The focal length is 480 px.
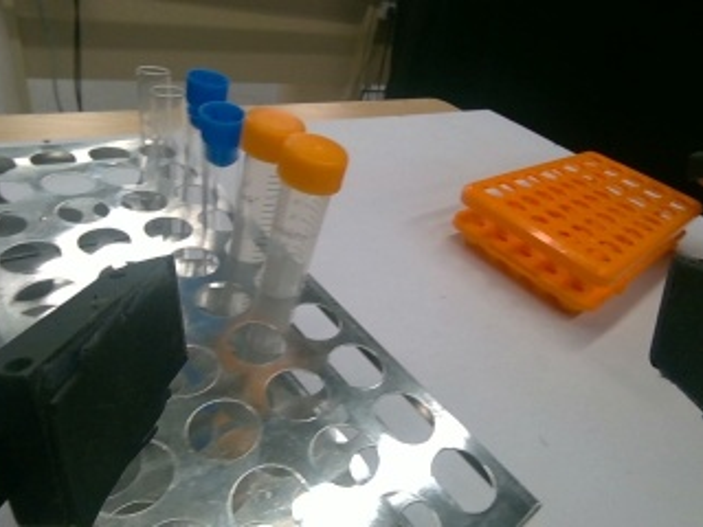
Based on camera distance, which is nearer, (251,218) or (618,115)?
(251,218)

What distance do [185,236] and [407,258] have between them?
0.631 feet

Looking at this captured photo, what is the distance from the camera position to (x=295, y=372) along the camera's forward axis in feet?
0.492

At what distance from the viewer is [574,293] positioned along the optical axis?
31.6 cm

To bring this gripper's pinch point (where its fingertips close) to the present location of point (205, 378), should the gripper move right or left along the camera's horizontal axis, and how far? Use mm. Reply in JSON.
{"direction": "left", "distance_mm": 56}

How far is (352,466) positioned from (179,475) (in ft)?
0.144

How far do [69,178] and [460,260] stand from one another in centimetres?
26.0

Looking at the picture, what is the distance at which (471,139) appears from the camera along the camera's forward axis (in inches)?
23.60

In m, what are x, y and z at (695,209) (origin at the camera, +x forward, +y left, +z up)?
(0.417, -0.310, 0.049)

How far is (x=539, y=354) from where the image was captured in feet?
0.963

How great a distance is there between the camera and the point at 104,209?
19.5 cm

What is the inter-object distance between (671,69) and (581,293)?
0.971 metres

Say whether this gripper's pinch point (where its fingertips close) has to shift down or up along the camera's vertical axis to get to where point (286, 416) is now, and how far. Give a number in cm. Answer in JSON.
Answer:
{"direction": "down", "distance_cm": 3.6}

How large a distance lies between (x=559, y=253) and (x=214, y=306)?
237 millimetres

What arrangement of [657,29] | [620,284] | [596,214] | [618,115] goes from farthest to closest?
[618,115] > [657,29] > [596,214] > [620,284]

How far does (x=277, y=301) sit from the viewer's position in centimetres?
17.5

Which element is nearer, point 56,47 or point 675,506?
point 675,506

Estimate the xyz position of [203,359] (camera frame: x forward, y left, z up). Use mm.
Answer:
(146, 45, -29)

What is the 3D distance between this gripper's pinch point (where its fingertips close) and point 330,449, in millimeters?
51

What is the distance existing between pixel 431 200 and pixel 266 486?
1.146ft

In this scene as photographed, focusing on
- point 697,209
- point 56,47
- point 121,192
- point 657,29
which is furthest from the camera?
point 56,47

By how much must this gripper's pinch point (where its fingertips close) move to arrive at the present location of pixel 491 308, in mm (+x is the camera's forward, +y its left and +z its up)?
(209, -82, -23)

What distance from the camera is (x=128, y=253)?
17.7 cm

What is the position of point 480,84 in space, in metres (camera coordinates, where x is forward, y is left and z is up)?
(1.466, -0.400, 0.557)

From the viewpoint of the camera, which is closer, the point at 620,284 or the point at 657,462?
the point at 657,462

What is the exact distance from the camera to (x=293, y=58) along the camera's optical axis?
1.781 metres

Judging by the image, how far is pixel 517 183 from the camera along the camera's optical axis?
394mm
